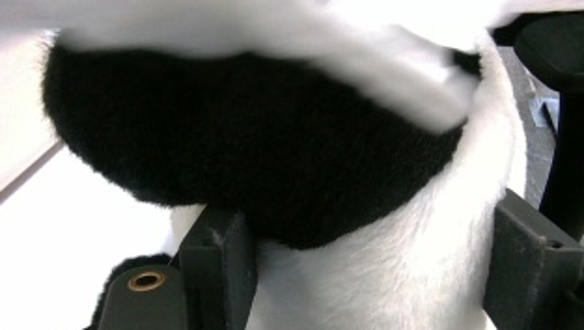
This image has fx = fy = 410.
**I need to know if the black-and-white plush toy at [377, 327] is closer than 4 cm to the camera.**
Nope

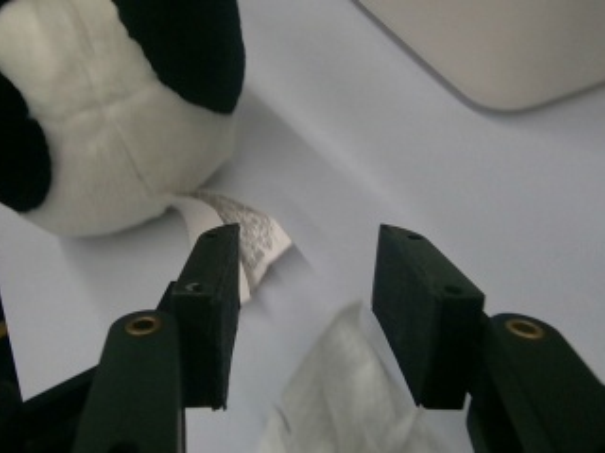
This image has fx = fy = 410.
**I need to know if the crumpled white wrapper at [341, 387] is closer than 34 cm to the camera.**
Yep

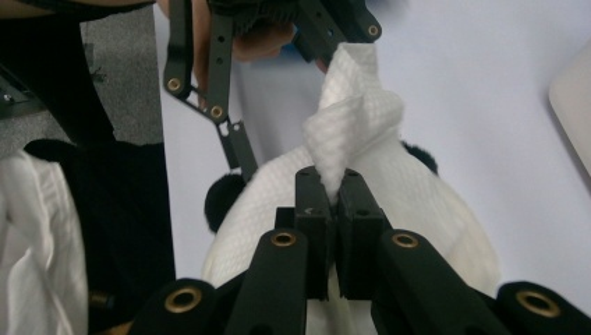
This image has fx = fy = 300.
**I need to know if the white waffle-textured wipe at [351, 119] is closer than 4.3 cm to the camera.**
Nope

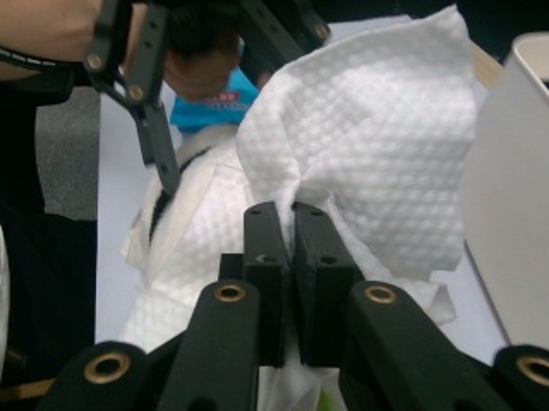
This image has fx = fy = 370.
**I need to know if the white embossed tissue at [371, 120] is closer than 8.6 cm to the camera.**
Nope

